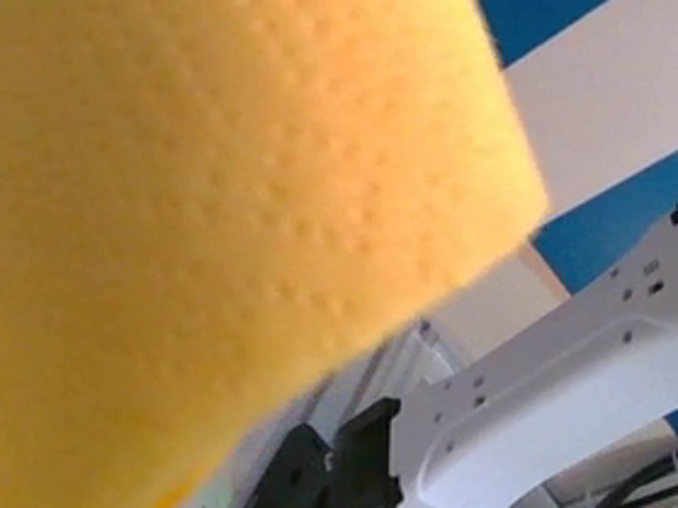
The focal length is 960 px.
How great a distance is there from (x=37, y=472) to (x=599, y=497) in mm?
816

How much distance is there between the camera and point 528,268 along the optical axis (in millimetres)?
793

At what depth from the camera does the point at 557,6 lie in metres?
0.683

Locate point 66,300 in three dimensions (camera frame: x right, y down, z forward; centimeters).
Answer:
(-2.1, 0.3, 7.3)

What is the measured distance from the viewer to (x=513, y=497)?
46.2cm

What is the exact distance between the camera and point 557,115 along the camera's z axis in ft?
2.371

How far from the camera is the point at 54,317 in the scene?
0.244 feet

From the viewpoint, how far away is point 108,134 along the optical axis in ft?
0.227

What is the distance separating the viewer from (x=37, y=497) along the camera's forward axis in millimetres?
77

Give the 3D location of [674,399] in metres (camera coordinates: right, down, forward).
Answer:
(0.136, 0.058, 0.393)

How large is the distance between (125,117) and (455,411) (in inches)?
15.93

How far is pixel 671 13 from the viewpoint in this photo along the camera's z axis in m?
0.659

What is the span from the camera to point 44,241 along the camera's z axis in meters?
0.074

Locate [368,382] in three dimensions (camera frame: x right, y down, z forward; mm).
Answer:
(22, 98, 747)

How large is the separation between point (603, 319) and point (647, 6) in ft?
1.160
